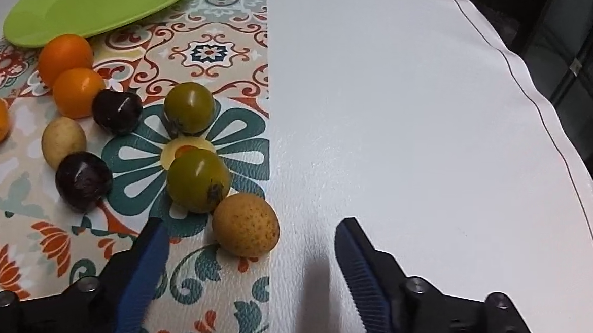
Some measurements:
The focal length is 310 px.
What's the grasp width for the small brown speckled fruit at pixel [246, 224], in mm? 26 millimetres
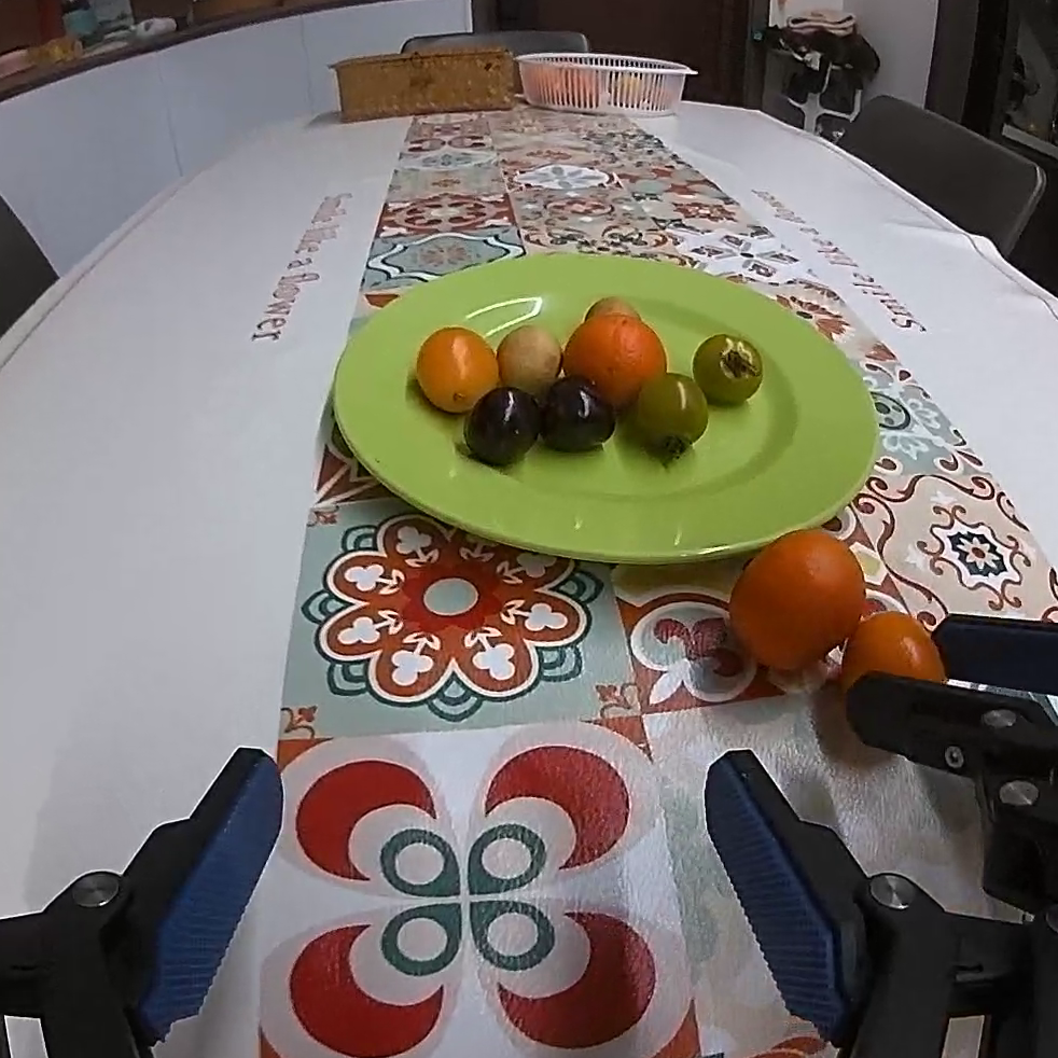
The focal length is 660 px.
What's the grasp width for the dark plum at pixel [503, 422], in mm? 23 millimetres
